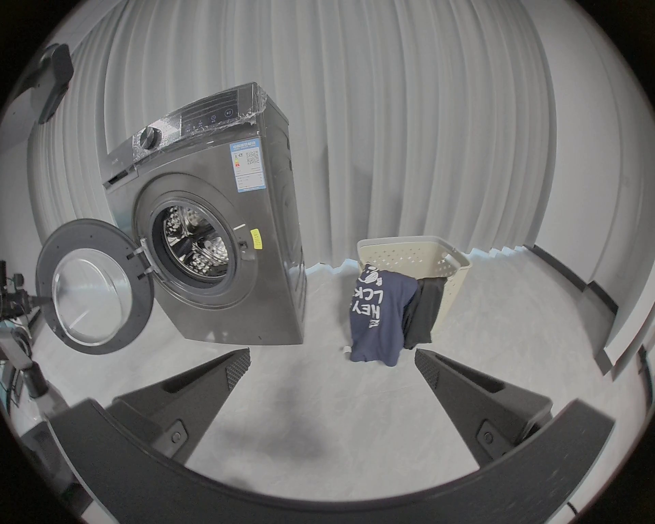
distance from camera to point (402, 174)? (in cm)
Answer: approx. 85.5 cm
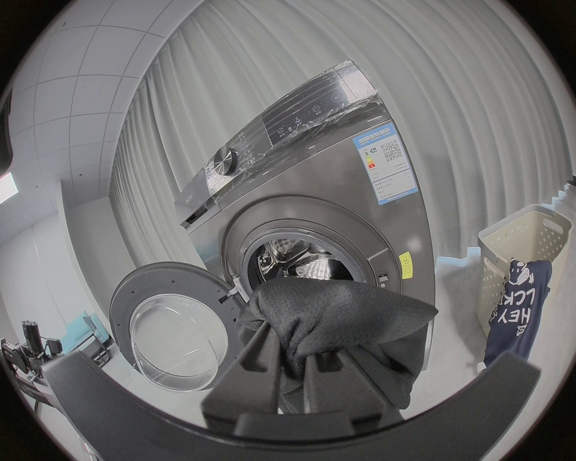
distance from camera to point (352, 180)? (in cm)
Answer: approx. 22.5 cm
